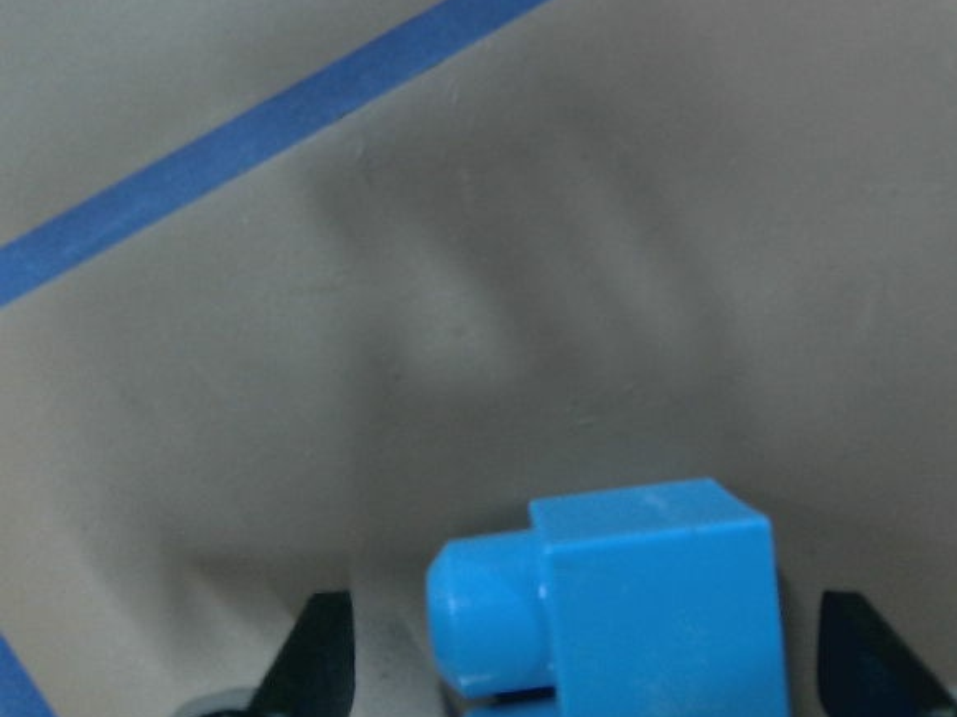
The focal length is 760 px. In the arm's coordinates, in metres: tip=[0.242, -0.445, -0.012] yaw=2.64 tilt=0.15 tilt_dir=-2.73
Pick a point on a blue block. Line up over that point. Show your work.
Blue block: pixel (634, 602)
Going straight down, the gripper lands at: (590, 606)
Offset right in the picture ≈ 0.002 m
Offset up in the picture ≈ 0.013 m
Picture right, in the arm's axes = (cos(yaw), sin(yaw)) = (cos(2.64), sin(2.64)) = (-0.877, 0.481)
Picture up, in the arm's axes = (-sin(yaw), cos(yaw)) = (-0.481, -0.877)
Move = offset right × picture right + offset up × picture up = 0.002 × (-0.877, 0.481) + 0.013 × (-0.481, -0.877) = (-0.008, -0.010) m
Goal = tip + move = (0.242, -0.445) + (-0.008, -0.010) = (0.234, -0.455) m
Length of the move = √((-0.008)² + (-0.010)²) = 0.013 m
Lined up to begin with (within 0.02 m)? 0.013 < 0.02, so yes
